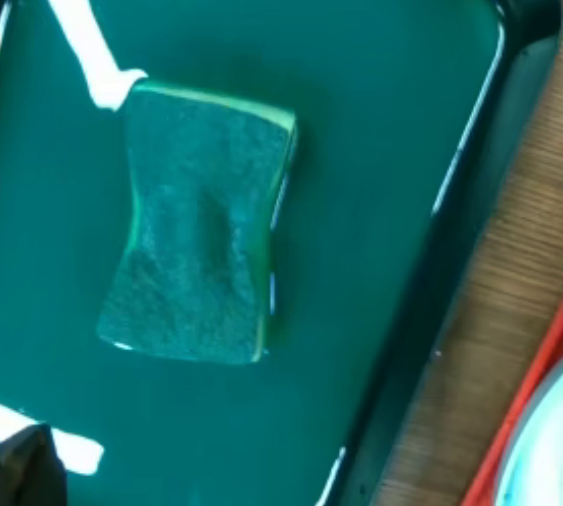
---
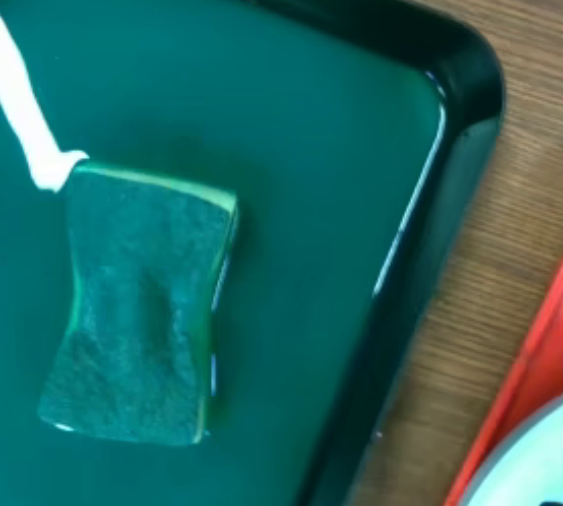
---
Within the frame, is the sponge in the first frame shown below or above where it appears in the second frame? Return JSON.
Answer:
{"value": "above"}
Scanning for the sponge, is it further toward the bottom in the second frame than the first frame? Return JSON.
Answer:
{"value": "yes"}
